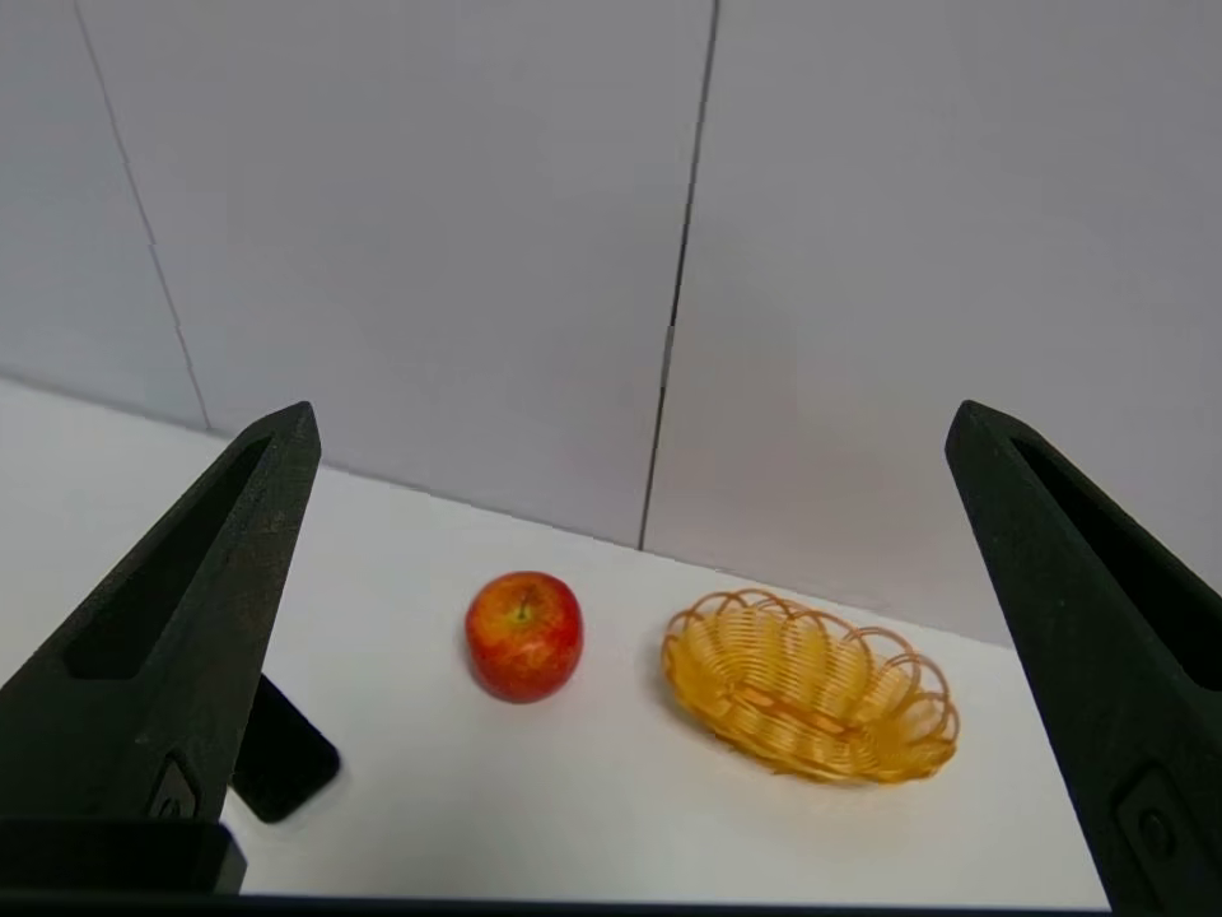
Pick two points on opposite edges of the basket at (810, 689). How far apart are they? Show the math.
Physical size ≈ 18.1 cm
Edges: (662, 648), (956, 738)
Apparent size = √((956 − 662)² + (738 − 648)²) = 307 px
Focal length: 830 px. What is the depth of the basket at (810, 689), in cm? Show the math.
Depth = focal length × physical size ÷ apparent size = 830 × 18.1 ÷ 307 = 48.9 cm
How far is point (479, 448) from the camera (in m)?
0.656
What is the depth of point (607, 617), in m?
0.613
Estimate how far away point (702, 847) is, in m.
0.486
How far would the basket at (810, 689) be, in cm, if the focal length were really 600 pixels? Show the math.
Depth = focal length × physical size ÷ apparent size = 600 × 18.1 ÷ 307 = 35.4 cm
